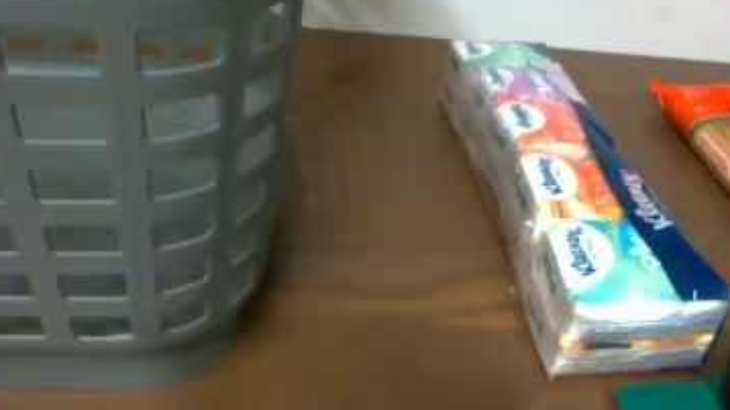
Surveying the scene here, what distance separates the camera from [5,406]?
0.268m

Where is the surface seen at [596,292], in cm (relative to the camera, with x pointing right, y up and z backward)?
(9.6, -3.6, -28.0)

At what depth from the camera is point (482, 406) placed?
290 mm

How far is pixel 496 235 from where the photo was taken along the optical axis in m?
0.383

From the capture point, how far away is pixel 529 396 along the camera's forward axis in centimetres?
29.7

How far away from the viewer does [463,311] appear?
1.094 feet

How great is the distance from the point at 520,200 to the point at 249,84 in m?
0.187

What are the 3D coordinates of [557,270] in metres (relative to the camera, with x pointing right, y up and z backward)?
(0.084, -0.028, -0.291)

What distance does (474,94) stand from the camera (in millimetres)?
426

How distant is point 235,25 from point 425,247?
0.220 m

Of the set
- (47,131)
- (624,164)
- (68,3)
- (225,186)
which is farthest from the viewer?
(624,164)

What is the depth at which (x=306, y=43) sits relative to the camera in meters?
0.571

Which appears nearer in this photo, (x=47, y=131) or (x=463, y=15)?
(x=47, y=131)

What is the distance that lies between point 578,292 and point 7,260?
21.5 cm

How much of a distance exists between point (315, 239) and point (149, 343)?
0.441ft

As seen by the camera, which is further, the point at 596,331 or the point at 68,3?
the point at 596,331

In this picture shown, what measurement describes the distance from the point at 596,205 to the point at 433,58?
287 mm

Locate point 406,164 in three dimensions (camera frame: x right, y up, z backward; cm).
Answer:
(2.7, 2.7, -43.3)

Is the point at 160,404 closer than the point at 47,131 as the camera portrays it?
No

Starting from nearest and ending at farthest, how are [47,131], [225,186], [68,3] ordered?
1. [68,3]
2. [47,131]
3. [225,186]

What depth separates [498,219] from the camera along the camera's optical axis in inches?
15.15

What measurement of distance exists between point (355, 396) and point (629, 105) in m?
0.362

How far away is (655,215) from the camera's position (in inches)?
12.33
